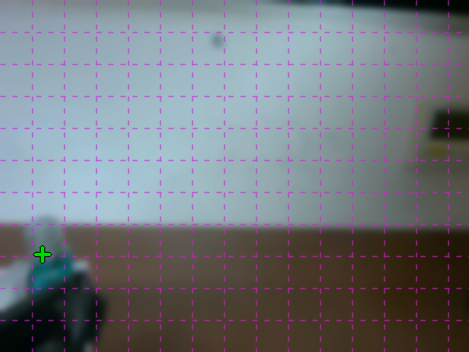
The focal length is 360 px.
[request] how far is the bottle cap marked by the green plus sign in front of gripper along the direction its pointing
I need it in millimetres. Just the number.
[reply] 198
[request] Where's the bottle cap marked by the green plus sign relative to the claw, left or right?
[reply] left
